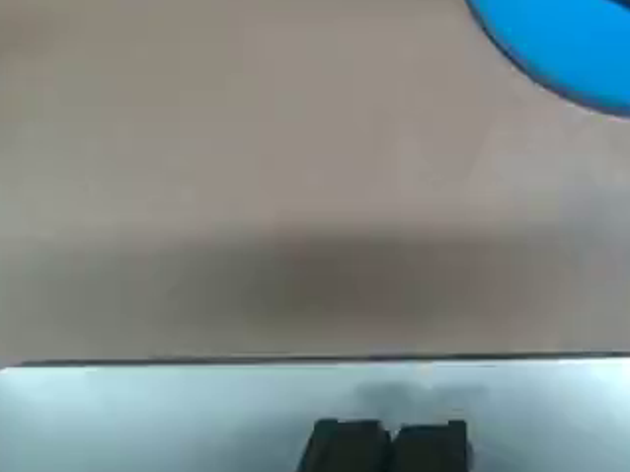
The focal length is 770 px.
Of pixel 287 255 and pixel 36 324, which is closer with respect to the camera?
pixel 287 255

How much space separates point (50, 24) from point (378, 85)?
0.116 metres

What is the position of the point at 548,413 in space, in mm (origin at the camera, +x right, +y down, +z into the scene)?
(71, 55, 227)

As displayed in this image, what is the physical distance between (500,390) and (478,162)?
7.2 centimetres

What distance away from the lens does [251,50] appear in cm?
25.8

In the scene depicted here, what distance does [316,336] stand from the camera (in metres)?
0.252

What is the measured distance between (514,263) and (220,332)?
9.9 cm

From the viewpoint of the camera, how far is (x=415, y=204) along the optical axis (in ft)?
0.799

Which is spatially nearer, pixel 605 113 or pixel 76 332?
pixel 605 113

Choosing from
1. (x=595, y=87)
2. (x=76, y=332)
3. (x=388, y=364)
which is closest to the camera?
(x=595, y=87)

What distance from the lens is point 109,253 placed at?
0.888 ft

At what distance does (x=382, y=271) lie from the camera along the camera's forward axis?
9.69 inches

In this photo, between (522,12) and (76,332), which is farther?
(76,332)

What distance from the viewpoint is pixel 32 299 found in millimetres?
278

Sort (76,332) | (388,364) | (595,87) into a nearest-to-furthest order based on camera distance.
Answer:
1. (595,87)
2. (388,364)
3. (76,332)

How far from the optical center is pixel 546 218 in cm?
23.3

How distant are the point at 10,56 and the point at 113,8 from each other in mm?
40

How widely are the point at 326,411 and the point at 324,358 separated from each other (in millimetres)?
17

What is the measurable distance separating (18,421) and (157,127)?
108mm

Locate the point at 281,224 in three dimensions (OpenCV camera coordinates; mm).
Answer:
(-10, -4, 255)

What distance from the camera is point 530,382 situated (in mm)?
229

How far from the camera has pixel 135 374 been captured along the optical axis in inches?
10.33

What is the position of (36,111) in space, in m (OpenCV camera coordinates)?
(-0.094, -0.043, 0.278)
